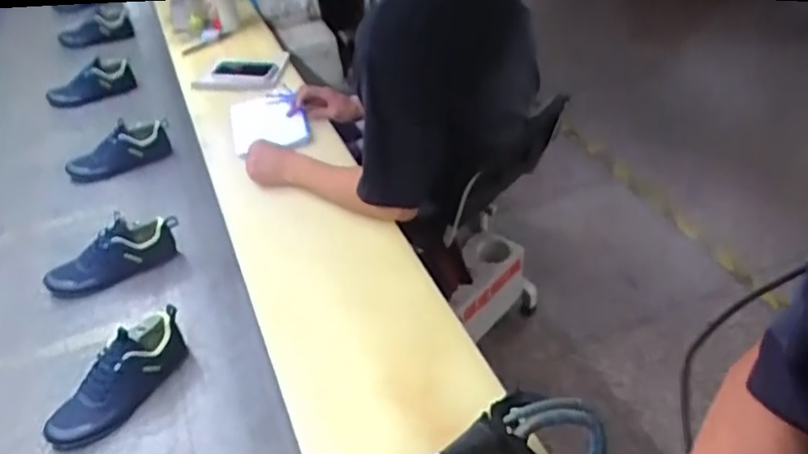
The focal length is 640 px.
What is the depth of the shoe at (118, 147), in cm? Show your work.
Opposite edges: (65, 166), (165, 130)
True span across the line of sight ~ 24.5 cm
Span in the image = sqrt((165 - 65)**2 + (166 - 130)**2) = 106 px
Distance from the camera = focal length * true span / span in the image = 640 * 24.5 / 106 = 147.9 cm
